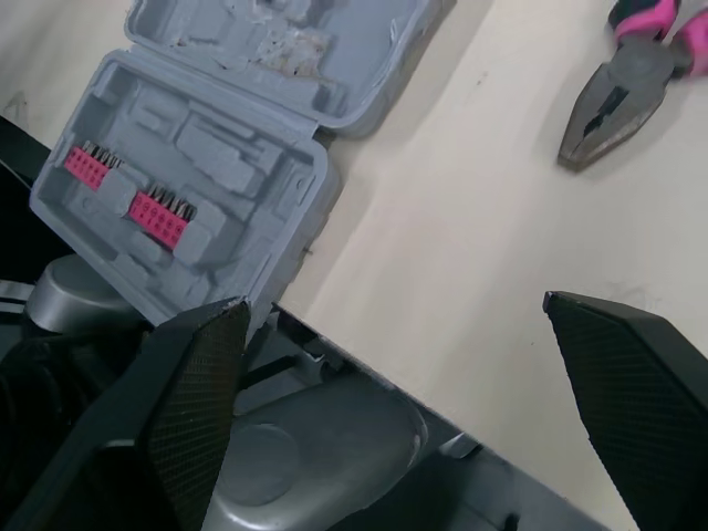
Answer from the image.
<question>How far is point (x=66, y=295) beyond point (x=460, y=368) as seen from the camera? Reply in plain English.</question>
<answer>Point (x=66, y=295) is more remote from the camera than point (x=460, y=368) by 18.5 centimetres.</answer>
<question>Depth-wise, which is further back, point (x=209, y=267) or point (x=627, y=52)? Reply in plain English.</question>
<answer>Between point (x=209, y=267) and point (x=627, y=52), the object deeper in the scene is point (x=209, y=267).</answer>
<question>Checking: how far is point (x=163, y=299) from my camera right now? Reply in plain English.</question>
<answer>The range from the camera to point (x=163, y=299) is 23.5 centimetres.</answer>
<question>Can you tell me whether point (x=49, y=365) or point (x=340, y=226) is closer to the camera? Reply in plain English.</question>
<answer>Comparing point (x=49, y=365) with point (x=340, y=226), the nearer to the camera is point (x=340, y=226).</answer>
